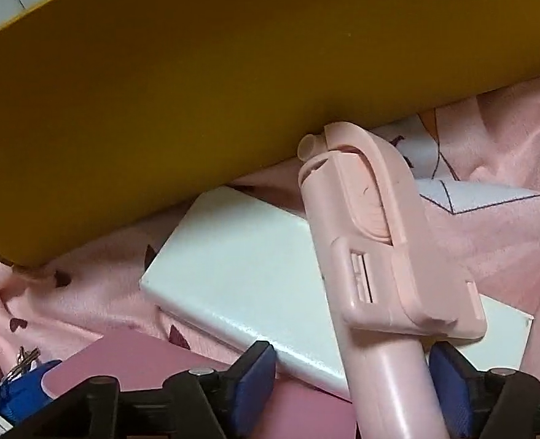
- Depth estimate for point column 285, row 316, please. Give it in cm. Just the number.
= 16.7
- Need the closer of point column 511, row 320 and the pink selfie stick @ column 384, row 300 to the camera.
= pink selfie stick @ column 384, row 300
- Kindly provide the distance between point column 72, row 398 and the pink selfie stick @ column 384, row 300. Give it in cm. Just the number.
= 8.6
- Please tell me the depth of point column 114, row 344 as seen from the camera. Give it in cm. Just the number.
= 15.6
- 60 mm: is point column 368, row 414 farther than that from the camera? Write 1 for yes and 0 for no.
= 1
